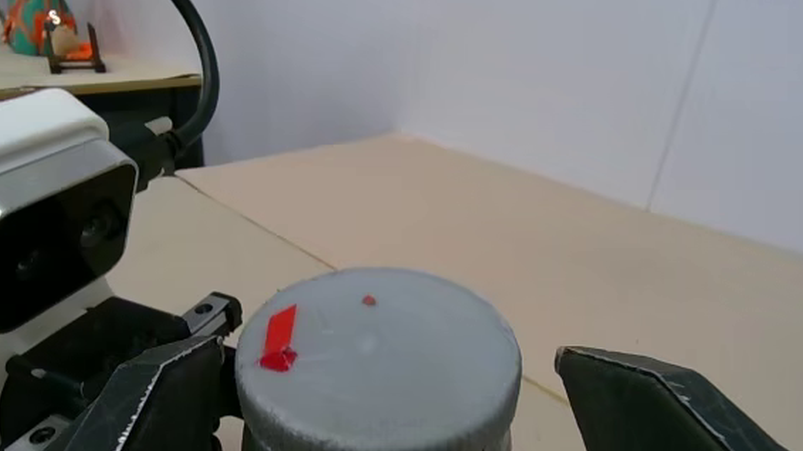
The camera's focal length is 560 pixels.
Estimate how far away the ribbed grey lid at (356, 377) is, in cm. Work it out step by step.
Real span ≈ 4.9 cm
Edges: (237, 377), (519, 377)
Span in pixels = 519 - 237 = 282 px
Depth = focal length × real span / span in pixels = 560 × 4.9 / 282 = 9.7 cm
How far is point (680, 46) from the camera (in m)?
0.560
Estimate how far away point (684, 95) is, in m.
0.571
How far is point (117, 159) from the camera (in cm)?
13.4
